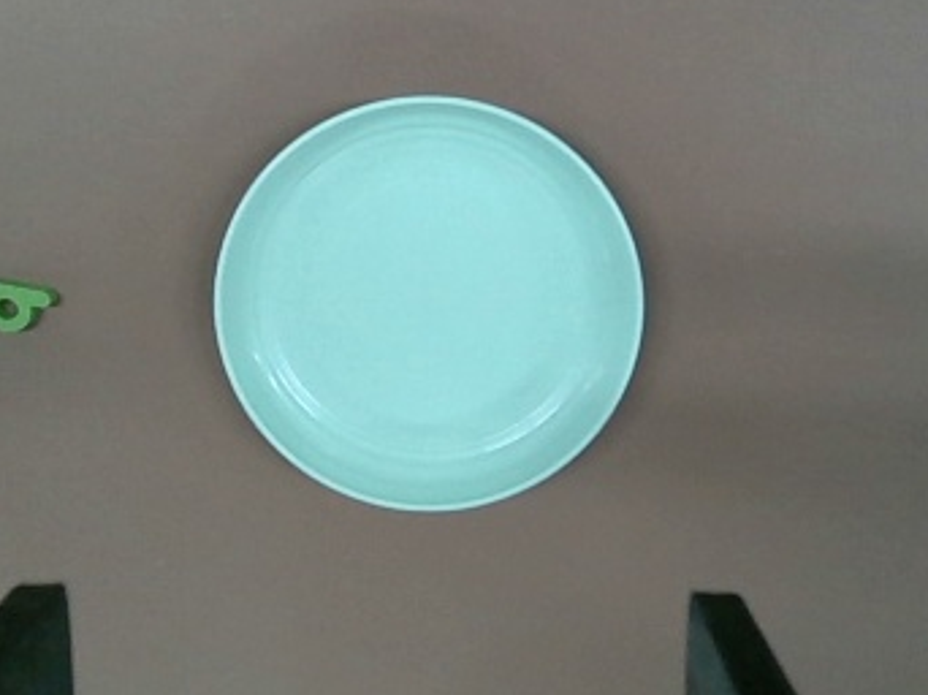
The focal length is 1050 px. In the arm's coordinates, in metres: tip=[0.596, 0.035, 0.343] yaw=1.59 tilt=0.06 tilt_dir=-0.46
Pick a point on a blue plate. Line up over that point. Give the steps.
Blue plate: pixel (430, 280)
Going straight down, the gripper lands at: (446, 237)
Error right in the image ~ -0.008 m
Error up in the image ~ -0.021 m
Image right, in the arm's axes = (cos(yaw), sin(yaw)) = (cos(1.59), sin(1.59)) = (-0.019, 1.000)
Image up, in the arm's axes = (-sin(yaw), cos(yaw)) = (-1.000, -0.019)
Move = error right * image right + error up * image up = -0.008 * (-0.019, 1.000) + (-0.021) * (-1.000, -0.019) = (0.021, -0.008) m
Target = tip + move = (0.596, 0.035) + (0.021, -0.008) = (0.617, 0.027) m
Distance to move = sqrt(0.021**2 + (-0.008)**2) = 0.022 m
Lined up before moving (within 0.02 m)? 0.022 >= 0.02, so no
